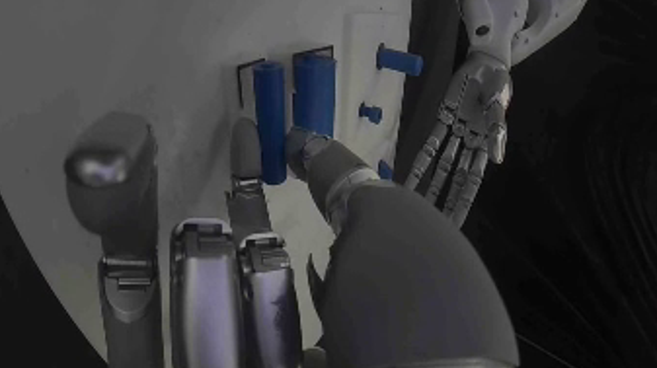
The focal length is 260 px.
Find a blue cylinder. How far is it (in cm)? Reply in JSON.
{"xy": [314, 74], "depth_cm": 14.2}
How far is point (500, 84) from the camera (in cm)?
24.9
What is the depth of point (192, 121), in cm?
12.5
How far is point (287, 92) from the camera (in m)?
0.165
